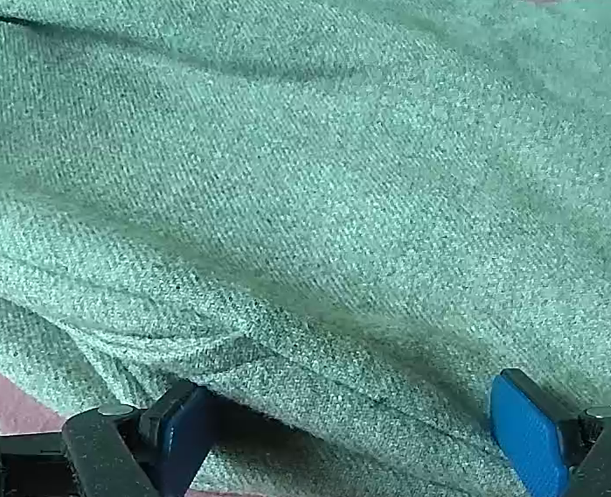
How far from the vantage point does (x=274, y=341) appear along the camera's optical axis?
0.133 meters

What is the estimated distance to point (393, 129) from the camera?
222 millimetres

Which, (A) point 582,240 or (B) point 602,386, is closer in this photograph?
(B) point 602,386

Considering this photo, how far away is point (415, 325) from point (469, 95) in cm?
10.4

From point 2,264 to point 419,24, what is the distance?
18.4cm

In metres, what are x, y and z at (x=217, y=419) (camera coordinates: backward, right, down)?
(-0.135, -0.019, 0.036)

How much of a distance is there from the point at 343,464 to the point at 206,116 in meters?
0.126

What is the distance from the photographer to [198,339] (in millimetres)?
136

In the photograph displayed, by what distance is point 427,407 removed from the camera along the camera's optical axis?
0.135 meters

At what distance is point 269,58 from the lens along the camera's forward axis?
226 mm

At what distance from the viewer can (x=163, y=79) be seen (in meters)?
0.220

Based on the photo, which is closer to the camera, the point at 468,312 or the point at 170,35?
the point at 468,312

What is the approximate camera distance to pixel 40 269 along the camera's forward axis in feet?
0.492

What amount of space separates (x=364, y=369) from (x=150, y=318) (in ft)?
0.152

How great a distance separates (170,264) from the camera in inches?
5.55

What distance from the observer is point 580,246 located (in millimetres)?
193

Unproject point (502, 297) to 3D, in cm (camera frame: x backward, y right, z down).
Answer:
(-18.0, 5.5, 1.4)

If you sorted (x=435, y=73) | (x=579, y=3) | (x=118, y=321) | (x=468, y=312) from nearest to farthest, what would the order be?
1. (x=118, y=321)
2. (x=468, y=312)
3. (x=435, y=73)
4. (x=579, y=3)

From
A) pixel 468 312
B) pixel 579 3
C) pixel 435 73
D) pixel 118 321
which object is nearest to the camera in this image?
pixel 118 321

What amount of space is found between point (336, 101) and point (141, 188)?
77 millimetres

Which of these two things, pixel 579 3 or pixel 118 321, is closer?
pixel 118 321

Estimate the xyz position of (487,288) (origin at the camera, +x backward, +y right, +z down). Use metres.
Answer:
(-0.182, 0.052, 0.012)

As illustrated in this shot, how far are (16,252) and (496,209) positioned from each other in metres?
0.141
